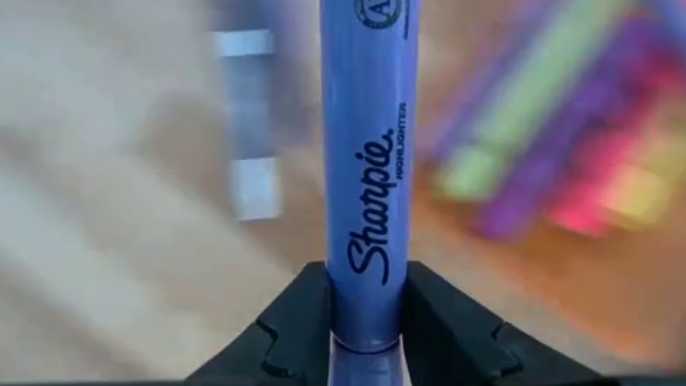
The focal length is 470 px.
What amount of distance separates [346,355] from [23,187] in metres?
0.217

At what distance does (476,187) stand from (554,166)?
39 mm

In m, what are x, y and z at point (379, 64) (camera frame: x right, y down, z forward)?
(0.006, -0.021, 0.078)

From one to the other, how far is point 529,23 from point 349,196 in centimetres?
18.9

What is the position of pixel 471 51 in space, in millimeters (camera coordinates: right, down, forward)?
(63, -70, 231)

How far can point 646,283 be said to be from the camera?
0.793 ft

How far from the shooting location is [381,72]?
7.9 centimetres

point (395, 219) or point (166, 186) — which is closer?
point (395, 219)

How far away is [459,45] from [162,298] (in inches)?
7.79

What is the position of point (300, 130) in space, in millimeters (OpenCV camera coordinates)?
(-21, -31, 233)

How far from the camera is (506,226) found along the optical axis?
0.777ft

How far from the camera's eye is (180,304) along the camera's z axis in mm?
238

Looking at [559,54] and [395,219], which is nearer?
[395,219]

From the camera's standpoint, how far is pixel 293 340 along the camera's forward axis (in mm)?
67

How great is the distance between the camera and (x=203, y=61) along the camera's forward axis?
0.751 ft

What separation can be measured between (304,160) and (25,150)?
143 millimetres

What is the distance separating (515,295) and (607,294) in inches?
1.86

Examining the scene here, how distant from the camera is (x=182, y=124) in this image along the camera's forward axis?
231 millimetres

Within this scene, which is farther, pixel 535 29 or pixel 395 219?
pixel 535 29

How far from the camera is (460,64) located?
9.12 inches

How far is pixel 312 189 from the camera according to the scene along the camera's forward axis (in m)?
0.235
